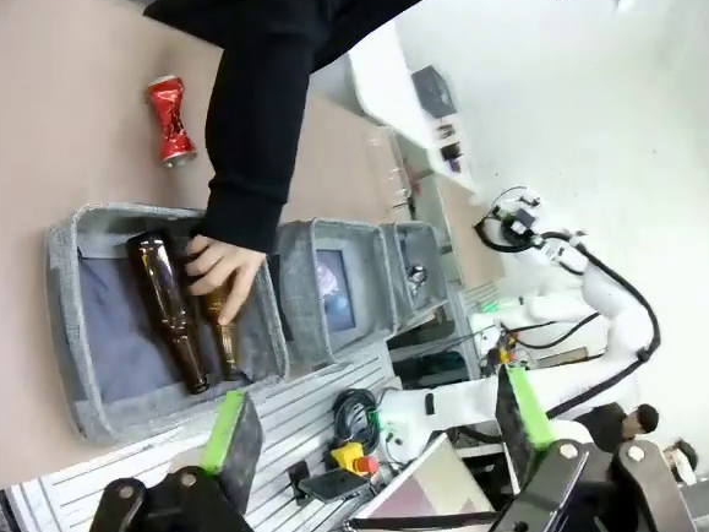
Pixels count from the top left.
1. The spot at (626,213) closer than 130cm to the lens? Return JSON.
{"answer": false}
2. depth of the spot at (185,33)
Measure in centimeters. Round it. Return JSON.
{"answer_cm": 64}
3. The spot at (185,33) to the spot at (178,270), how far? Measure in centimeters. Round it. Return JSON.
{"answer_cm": 43}
